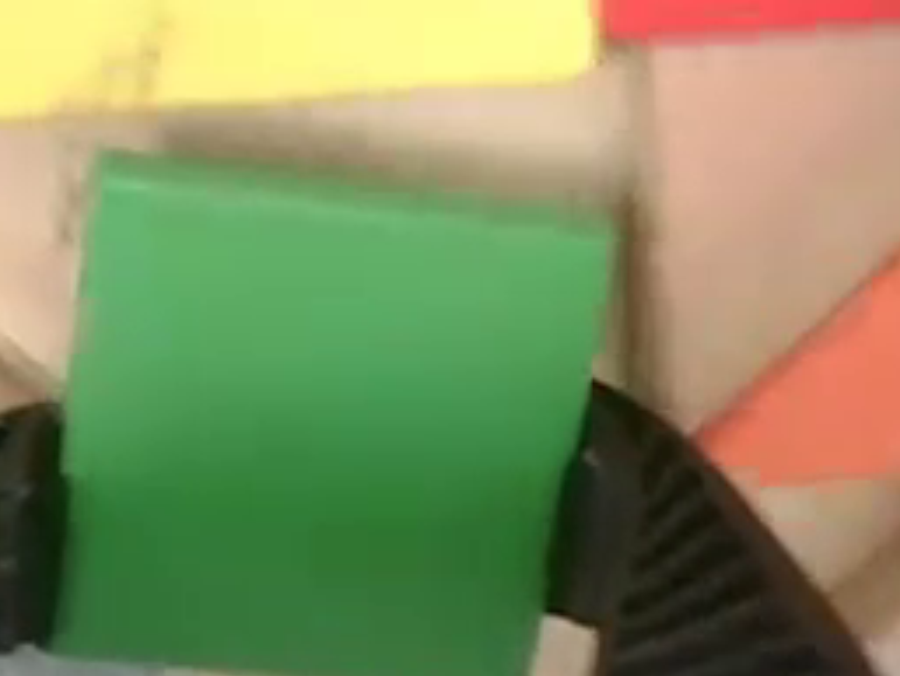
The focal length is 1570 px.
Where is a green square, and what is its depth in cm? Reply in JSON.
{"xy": [330, 380], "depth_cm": 11.0}
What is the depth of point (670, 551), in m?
0.102
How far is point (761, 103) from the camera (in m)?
0.112
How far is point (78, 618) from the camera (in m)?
0.116
